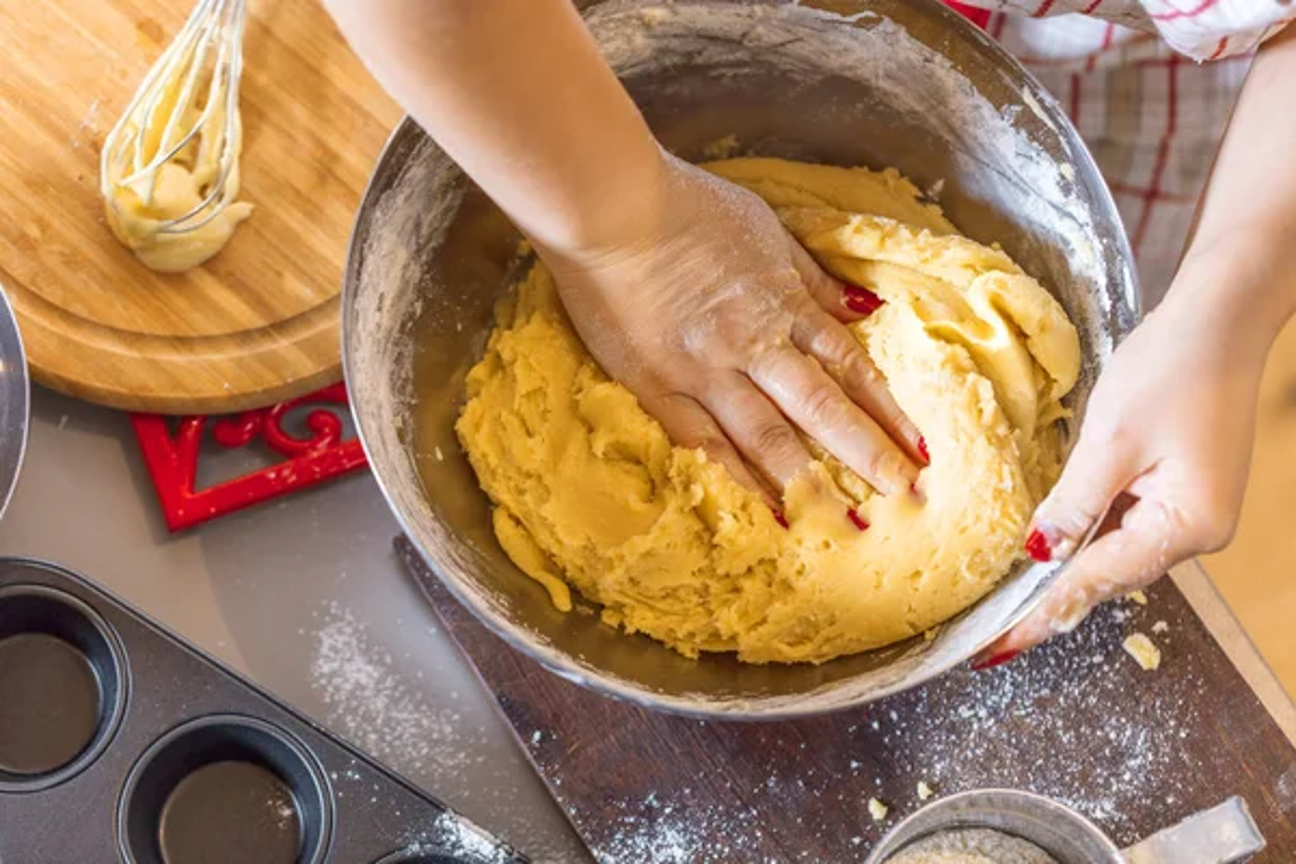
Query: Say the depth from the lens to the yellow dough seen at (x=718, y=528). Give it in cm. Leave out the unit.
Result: 81.8
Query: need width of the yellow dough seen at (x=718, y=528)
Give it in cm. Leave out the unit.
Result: 25.0
